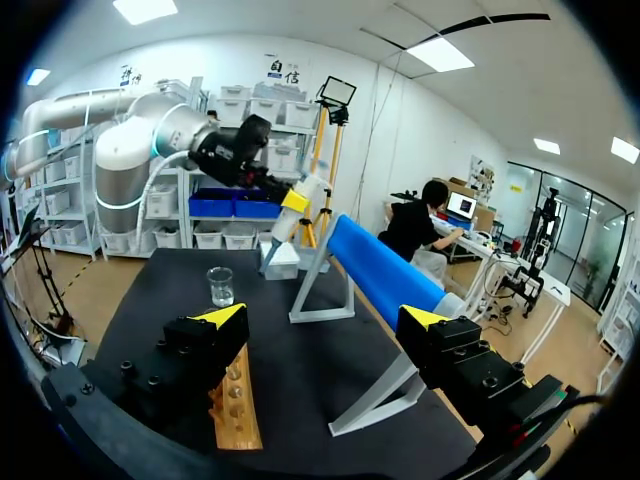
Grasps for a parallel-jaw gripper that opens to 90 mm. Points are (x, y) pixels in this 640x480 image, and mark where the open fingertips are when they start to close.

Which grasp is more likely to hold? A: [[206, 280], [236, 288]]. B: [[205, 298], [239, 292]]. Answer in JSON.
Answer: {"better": "A", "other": "slips"}

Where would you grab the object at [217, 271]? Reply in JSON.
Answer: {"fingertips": [[204, 286], [237, 282]]}

